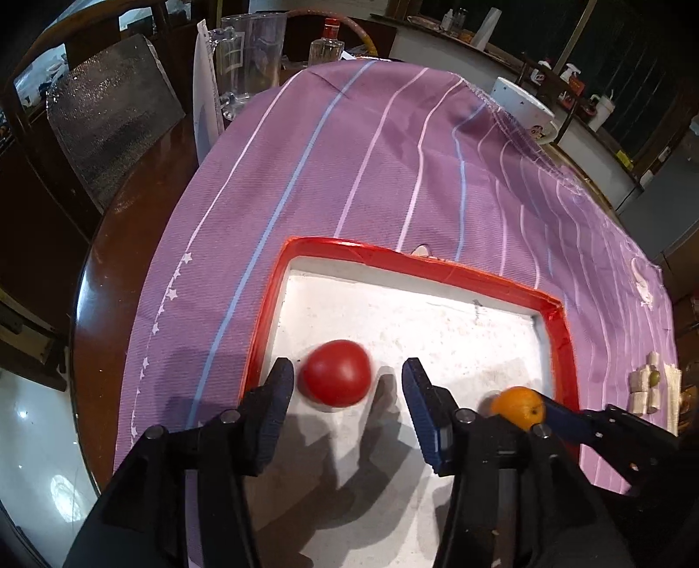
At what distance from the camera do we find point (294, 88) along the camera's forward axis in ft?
0.53

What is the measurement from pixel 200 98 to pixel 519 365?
30.1 centimetres

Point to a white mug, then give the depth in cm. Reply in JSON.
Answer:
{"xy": [524, 109], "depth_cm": 23.7}

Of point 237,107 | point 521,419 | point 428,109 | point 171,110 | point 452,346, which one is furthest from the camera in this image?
point 171,110

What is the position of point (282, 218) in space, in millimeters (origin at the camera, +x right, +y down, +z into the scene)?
(-42, -48, 163)

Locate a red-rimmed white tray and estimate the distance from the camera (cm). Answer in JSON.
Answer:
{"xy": [420, 262], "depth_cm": 14.4}

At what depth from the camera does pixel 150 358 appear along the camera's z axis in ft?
0.39

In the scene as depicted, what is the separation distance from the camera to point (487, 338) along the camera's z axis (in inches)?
6.37

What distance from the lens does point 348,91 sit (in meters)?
0.18

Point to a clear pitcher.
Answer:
(247, 61)

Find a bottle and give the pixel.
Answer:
[326, 44]

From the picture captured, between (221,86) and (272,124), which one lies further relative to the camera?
(221,86)

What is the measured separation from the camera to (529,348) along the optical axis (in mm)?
166

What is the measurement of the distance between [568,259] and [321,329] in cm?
28.6

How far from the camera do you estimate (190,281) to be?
5.37 inches

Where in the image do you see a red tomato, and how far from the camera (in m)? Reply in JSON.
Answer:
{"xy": [337, 378], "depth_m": 0.106}

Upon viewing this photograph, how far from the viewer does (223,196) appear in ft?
0.50

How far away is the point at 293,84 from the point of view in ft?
0.53

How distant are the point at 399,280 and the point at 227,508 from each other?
142mm

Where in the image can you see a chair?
(109,114)

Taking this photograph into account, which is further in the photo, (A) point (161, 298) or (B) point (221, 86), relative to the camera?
(B) point (221, 86)

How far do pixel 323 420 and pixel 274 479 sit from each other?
4.1 cm

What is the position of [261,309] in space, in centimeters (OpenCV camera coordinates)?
(-3.7, 0.6, 11.2)
